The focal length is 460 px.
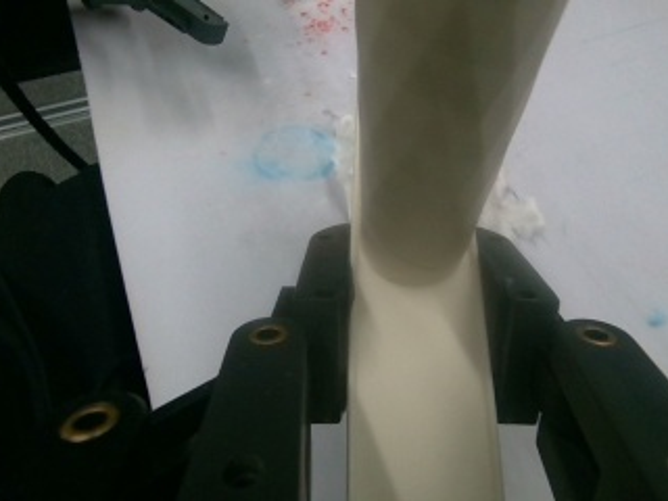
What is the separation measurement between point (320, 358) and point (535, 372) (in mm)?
38

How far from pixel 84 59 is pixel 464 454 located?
0.35 meters

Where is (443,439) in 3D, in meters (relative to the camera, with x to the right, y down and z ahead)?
(0.018, 0.032, 0.075)

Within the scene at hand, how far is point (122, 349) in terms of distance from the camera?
0.26m

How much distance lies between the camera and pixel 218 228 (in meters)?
0.24

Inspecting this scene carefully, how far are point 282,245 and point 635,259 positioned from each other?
184 mm

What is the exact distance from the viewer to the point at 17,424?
23.3cm

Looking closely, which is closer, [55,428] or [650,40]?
[55,428]

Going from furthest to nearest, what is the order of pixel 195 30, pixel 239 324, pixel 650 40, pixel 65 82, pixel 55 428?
pixel 65 82
pixel 650 40
pixel 195 30
pixel 239 324
pixel 55 428

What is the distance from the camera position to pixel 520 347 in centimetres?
7.6

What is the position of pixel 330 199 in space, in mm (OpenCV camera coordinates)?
(-1, -28, 250)

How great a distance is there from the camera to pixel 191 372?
0.20 meters

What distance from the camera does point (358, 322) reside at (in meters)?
0.09

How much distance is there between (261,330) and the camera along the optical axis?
75 mm

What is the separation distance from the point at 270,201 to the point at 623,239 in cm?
19.2

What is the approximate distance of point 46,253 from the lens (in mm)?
296

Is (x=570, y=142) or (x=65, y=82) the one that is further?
(x=65, y=82)

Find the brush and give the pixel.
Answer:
(439, 107)
